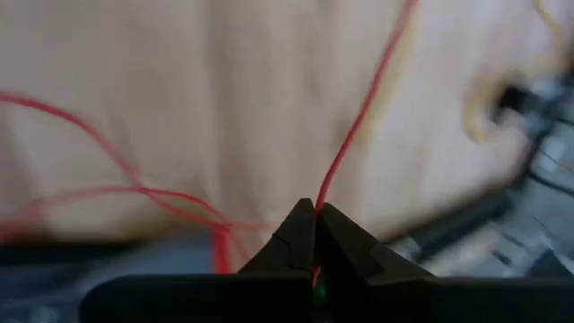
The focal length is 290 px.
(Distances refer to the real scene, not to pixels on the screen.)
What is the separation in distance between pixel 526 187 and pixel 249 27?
517 mm

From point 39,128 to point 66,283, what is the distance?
8.0cm

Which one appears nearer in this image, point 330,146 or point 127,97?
point 127,97

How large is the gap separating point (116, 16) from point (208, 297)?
137 mm

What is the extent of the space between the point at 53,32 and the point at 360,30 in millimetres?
168

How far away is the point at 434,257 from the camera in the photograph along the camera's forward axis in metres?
0.384

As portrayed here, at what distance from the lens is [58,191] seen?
14.2 cm

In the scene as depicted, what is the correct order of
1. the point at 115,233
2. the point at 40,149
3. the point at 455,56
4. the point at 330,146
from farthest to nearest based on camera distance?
the point at 455,56
the point at 330,146
the point at 115,233
the point at 40,149

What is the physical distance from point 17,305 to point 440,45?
12.79 inches

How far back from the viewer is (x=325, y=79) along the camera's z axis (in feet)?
0.643

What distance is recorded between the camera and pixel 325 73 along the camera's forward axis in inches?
7.64

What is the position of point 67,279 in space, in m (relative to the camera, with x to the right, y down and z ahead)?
(-0.113, 0.060, 0.148)

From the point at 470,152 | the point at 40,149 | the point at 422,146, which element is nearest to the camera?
the point at 40,149

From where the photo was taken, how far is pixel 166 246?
0.167 metres

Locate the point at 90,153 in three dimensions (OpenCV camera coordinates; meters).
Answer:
(-0.098, -0.005, 0.142)

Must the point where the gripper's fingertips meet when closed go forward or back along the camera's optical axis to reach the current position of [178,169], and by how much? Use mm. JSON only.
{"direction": "forward", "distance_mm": 60}

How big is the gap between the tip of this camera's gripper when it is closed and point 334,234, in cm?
3.2

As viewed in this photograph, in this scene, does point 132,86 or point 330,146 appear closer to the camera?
point 132,86

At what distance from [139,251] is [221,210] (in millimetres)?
55

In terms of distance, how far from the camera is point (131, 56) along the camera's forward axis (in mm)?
134

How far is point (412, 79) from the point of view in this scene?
0.792 ft

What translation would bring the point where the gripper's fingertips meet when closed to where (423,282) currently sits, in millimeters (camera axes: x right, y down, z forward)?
(8, -3, -71)

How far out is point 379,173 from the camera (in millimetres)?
275

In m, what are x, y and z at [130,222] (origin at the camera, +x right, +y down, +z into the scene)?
(-0.092, 0.034, 0.167)

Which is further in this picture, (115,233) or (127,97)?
(115,233)

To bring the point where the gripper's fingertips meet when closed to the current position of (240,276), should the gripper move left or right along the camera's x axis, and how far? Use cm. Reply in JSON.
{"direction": "left", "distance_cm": 1.6}

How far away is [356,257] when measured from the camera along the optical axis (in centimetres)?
6.5
